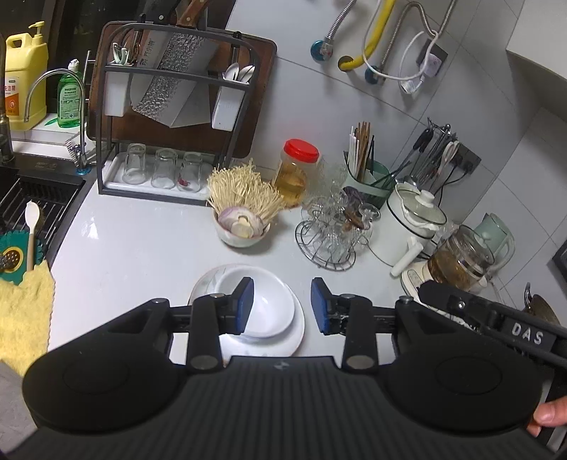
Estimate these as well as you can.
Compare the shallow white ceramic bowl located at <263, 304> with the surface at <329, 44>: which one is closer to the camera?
the shallow white ceramic bowl located at <263, 304>
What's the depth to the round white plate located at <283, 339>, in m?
roughly 0.393 m
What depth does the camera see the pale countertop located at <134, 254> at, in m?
roughly 0.433 m
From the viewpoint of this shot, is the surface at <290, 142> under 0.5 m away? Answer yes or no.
no
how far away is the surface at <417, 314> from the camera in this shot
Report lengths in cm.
roughly 8.6 cm
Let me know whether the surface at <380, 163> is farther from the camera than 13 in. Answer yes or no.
yes
